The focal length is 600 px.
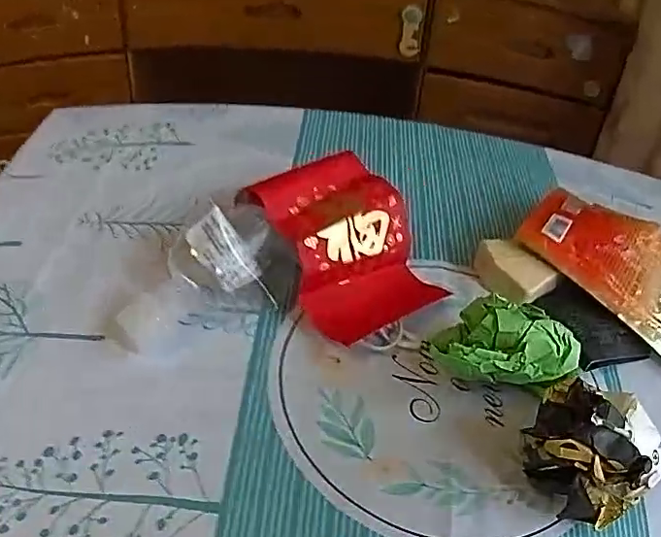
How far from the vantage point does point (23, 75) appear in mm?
962

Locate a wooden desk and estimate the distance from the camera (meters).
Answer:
[269, 25], 0.931 meters

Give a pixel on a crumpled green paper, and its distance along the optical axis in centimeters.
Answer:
[512, 346], 30.1 centimeters

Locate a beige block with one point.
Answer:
(516, 268)

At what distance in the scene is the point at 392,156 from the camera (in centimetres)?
50.4

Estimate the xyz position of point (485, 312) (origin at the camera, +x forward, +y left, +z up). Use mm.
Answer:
(312, -82, -20)

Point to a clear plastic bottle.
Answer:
(211, 263)

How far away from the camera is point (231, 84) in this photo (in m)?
1.008

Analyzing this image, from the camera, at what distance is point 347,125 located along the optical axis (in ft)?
1.766

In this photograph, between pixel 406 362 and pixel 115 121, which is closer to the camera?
pixel 406 362

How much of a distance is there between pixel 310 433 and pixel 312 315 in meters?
0.074

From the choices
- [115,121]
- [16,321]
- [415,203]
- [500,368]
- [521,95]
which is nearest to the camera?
[500,368]

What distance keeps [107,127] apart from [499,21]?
0.662m

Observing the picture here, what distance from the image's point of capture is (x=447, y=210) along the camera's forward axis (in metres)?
0.454

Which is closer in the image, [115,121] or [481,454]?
[481,454]

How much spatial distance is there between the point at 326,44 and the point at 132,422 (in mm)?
807

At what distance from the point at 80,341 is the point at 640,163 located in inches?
32.85

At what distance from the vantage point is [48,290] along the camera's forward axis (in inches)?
14.02

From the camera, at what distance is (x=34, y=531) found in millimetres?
237

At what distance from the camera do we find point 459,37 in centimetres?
92.2

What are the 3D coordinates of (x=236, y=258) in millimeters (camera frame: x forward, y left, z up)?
(344, 54, 6)
